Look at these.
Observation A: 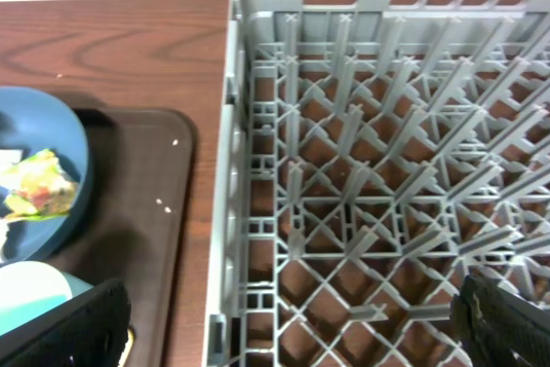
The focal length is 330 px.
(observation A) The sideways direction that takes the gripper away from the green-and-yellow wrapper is right.
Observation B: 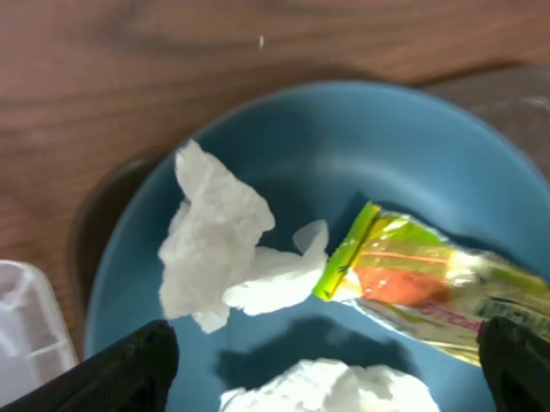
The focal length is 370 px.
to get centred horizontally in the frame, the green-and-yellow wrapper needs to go left.
